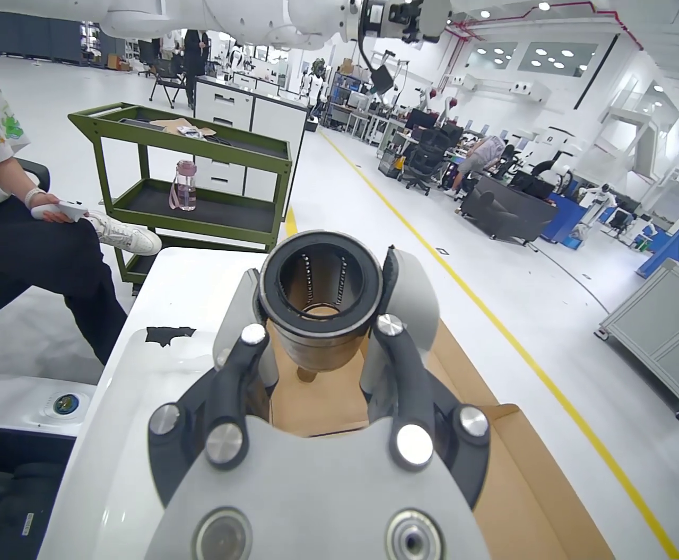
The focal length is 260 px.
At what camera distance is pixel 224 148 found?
32.48 inches

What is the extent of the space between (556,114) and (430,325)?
6.948 metres

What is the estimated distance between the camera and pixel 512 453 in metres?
0.411

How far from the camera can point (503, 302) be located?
6.297 ft

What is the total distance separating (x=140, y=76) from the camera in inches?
169.01

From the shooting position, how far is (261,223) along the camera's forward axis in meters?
1.181

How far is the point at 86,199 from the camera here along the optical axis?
1.645 metres

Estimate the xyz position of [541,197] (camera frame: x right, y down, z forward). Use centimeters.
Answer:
(240.0, -79.3, 277.1)

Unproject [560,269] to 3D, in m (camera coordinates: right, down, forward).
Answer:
(2.635, 0.033, 2.777)

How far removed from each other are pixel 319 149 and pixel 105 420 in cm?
439.4

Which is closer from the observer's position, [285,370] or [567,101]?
[285,370]

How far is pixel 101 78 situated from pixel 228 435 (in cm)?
601.4

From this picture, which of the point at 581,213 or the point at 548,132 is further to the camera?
the point at 581,213

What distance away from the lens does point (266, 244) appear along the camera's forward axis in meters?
1.084

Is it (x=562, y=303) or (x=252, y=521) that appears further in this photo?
(x=562, y=303)

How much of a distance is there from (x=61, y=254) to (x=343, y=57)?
5.825 m

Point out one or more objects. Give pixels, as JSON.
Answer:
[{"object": "black end ring", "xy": [318, 325]}]

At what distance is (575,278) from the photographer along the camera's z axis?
2677mm
